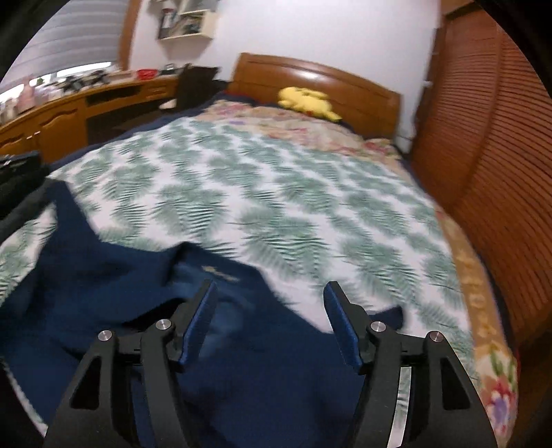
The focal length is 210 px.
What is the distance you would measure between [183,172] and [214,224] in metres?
0.229

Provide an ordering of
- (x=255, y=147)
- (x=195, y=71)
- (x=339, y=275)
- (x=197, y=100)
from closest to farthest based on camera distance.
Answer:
(x=339, y=275) < (x=255, y=147) < (x=195, y=71) < (x=197, y=100)

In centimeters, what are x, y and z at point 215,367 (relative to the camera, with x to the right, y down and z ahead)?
(-5.7, 14.4, 18.0)

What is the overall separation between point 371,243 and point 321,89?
152.2 centimetres

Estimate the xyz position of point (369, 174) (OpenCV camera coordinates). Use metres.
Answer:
(0.378, -0.205, 0.734)

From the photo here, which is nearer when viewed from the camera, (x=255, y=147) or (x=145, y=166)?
(x=145, y=166)

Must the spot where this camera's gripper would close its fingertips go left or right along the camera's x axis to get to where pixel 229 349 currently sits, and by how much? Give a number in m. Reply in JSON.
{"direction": "left", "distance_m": 0.045}

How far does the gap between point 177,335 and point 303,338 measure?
0.195 m

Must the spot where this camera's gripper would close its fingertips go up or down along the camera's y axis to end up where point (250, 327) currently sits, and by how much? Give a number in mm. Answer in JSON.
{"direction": "down", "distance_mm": 79}

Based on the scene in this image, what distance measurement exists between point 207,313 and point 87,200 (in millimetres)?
464

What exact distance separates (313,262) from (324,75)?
167.5 centimetres

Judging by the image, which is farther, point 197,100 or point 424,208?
point 197,100

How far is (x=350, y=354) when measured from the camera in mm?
68

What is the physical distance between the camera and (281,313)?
252 mm

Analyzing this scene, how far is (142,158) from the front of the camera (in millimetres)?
535

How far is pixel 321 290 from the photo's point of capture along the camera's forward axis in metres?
0.304

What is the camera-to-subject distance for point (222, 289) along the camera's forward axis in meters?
0.266

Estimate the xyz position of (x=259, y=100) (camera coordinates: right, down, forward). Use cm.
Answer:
(-8.7, -104.8, 151.8)

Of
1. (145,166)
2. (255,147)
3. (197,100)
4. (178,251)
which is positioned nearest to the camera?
(178,251)

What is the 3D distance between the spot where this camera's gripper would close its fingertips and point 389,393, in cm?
9.6

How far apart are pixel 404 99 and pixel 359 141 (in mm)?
775

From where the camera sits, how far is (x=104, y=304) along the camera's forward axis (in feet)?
0.643

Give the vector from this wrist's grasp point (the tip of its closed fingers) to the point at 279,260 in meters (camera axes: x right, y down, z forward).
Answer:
(0.014, 0.016, 0.213)

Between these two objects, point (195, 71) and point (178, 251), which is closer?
point (178, 251)

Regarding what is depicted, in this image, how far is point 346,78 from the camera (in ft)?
4.369

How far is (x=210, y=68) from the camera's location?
3.732ft

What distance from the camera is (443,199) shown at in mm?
772
